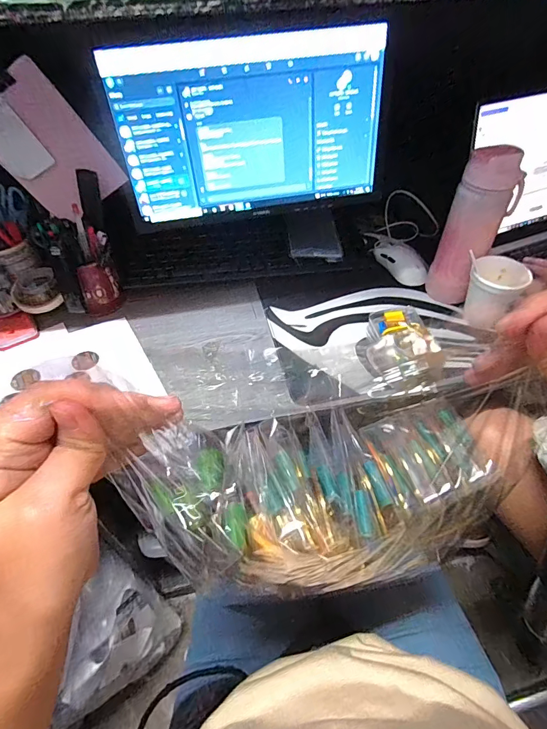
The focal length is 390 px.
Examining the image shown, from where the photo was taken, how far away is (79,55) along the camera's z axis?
52.2 centimetres

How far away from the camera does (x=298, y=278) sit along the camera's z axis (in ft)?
2.298

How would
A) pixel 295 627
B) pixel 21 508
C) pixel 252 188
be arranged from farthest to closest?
pixel 252 188, pixel 295 627, pixel 21 508

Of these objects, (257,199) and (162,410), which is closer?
(162,410)

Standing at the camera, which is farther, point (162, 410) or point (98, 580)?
point (98, 580)

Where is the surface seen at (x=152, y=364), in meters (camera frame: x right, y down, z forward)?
(-0.180, 0.000, 0.585)

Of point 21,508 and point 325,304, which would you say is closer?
point 21,508

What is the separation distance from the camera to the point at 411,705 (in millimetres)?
327

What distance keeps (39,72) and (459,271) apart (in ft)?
2.152

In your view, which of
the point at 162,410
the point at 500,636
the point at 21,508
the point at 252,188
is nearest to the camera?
the point at 21,508

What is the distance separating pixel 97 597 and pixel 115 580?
41 millimetres

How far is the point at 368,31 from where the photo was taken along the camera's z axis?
0.586 meters

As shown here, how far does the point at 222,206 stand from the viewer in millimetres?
683

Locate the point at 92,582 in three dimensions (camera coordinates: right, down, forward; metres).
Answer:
(-0.312, 0.374, 0.674)

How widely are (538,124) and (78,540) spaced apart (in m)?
0.875

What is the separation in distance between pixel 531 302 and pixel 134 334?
0.566 metres

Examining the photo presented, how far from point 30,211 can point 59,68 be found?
233 millimetres

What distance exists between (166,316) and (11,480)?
1.719 feet

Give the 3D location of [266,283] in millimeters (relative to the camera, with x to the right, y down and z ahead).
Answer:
(-13, -144, 695)

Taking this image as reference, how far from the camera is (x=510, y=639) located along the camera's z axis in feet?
2.877

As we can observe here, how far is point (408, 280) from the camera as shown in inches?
27.10

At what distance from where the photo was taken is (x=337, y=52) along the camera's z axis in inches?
23.43

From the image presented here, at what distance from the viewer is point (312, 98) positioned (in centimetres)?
61.3
